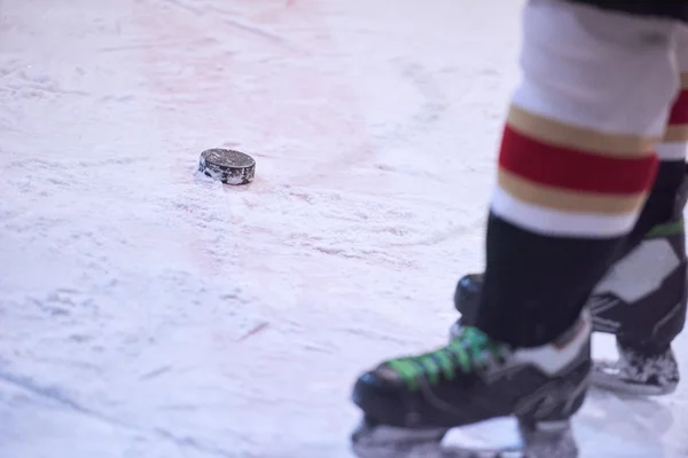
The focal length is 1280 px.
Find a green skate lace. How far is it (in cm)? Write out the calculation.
Location: (450, 358)
Edge pixels: (398, 374), (502, 345)
Span in the image = sqrt((502 - 398)^2 + (374 - 345)^2) = 108 px
True span ≈ 11.2 cm
Distance = focal length * true span / span in the image = 1280 * 11.2 / 108 = 132.7 cm
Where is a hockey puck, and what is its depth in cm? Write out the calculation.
Location: (227, 166)
Edge pixels: (200, 160), (255, 172)
Span in the image = sqrt((255 - 200)^2 + (172 - 160)^2) = 56 px
True span ≈ 8.9 cm
Distance = focal length * true span / span in the image = 1280 * 8.9 / 56 = 203.4 cm
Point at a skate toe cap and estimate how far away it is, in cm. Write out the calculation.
Location: (381, 396)
Edge pixels: (362, 374), (403, 425)
Span in the image = sqrt((403 - 362)^2 + (425 - 374)^2) = 65 px
True span ≈ 6.5 cm
Distance = focal length * true span / span in the image = 1280 * 6.5 / 65 = 128.0 cm
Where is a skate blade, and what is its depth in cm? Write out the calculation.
Location: (626, 386)
Edge pixels: (591, 379), (673, 392)
Span in the image = sqrt((673 - 591)^2 + (392 - 379)^2) = 83 px
True span ≈ 10.1 cm
Distance = focal length * true span / span in the image = 1280 * 10.1 / 83 = 155.8 cm
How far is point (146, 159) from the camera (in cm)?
206.3
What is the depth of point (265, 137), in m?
2.253
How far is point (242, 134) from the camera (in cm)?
225.5
